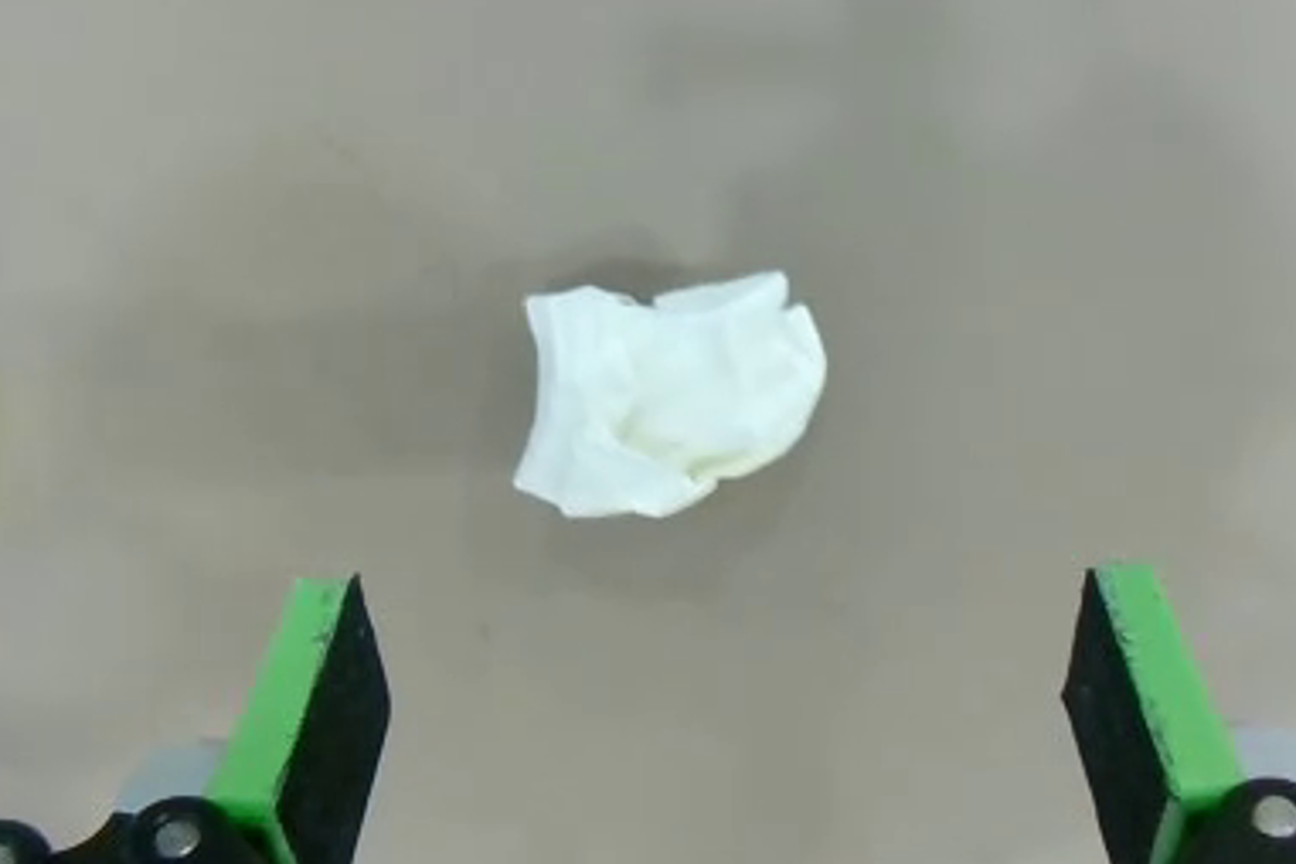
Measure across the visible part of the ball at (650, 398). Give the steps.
True span ≈ 5.2 cm
Opposite edges: (536, 407), (825, 386)
Apparent span = sqrt((825 - 536)^2 + (407 - 386)^2) = 290 px
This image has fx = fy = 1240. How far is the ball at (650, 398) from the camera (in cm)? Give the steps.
Distance from the camera = focal length * true span / apparent span = 1240 * 5.2 / 290 = 22.2 cm
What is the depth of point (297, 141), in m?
0.237
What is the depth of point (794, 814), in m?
0.252
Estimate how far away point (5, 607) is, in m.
0.258
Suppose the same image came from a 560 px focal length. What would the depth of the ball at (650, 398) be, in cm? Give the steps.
Distance from the camera = focal length * true span / apparent span = 560 * 5.2 / 290 = 10.0 cm
